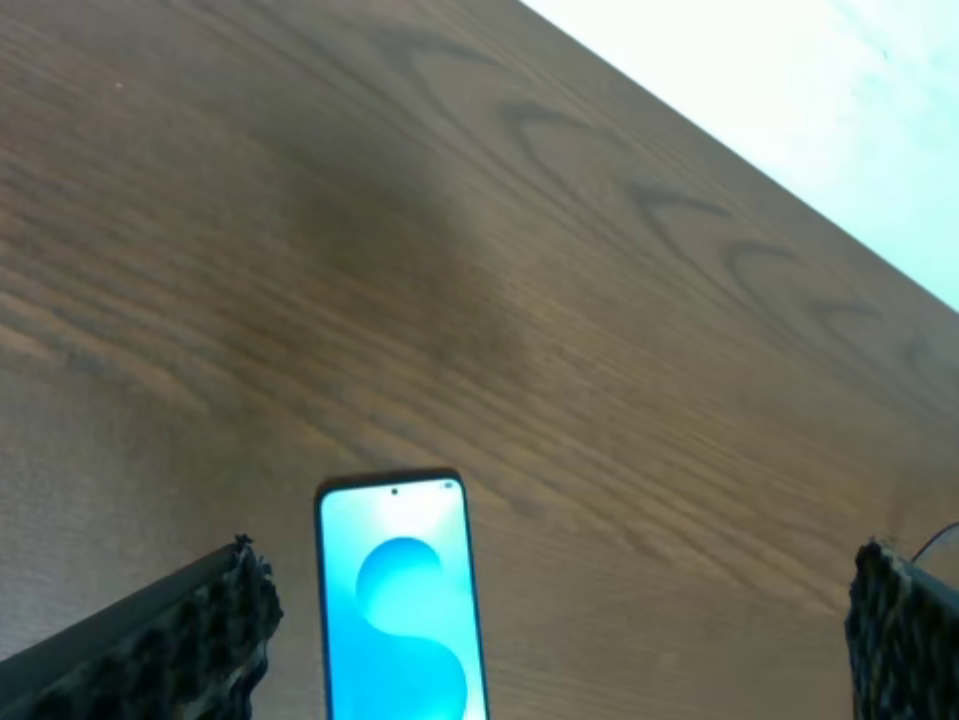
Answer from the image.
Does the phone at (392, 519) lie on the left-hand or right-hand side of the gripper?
For the phone at (392, 519), it's left.
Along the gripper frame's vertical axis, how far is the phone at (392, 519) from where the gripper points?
Move the gripper 0.139 meters down.
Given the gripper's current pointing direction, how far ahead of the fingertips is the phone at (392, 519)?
0.182 meters or so.
